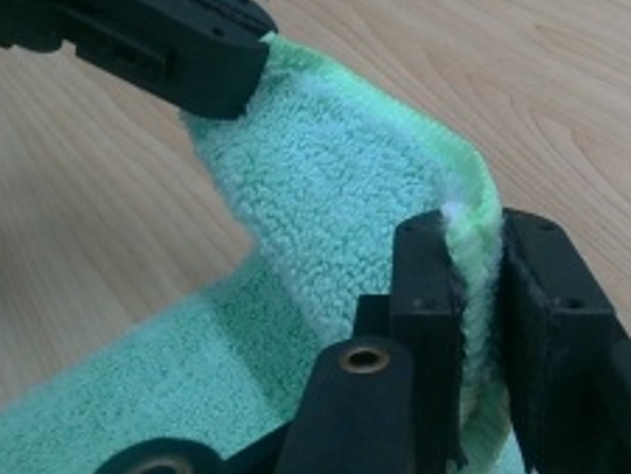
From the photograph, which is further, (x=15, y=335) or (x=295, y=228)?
(x=15, y=335)

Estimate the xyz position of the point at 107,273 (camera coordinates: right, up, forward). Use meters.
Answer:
(-0.075, -0.013, 0.241)

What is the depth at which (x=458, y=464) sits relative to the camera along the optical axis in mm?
83

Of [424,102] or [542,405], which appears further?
[424,102]

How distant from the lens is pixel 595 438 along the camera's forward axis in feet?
0.230

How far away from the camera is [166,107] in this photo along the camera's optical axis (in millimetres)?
312

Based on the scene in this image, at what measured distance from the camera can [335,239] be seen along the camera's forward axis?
0.357 feet

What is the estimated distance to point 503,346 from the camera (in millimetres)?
88

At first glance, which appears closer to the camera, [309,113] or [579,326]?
[579,326]

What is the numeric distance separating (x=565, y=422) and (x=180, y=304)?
16.6cm

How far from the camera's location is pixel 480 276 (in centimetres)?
8.8

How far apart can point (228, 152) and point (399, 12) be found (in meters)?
0.233

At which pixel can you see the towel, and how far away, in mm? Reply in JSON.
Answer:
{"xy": [321, 189], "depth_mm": 117}

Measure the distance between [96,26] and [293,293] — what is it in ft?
0.245

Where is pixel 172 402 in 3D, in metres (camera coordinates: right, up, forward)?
(-0.042, -0.050, 0.195)

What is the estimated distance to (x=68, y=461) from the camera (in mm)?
189

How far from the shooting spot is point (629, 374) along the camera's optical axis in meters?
0.062

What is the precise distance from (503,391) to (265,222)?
5.6cm
